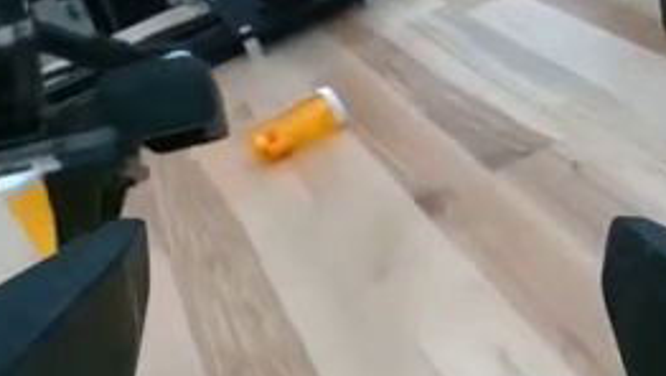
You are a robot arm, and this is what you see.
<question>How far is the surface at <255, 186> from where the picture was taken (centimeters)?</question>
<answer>51</answer>
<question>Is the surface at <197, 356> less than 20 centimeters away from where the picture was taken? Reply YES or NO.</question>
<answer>NO</answer>
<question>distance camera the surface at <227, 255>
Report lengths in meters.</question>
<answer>0.46</answer>
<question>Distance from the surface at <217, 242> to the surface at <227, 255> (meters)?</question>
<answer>0.02</answer>
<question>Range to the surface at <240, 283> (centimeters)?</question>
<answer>44</answer>
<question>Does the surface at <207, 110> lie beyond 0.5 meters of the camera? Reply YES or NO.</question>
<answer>NO</answer>
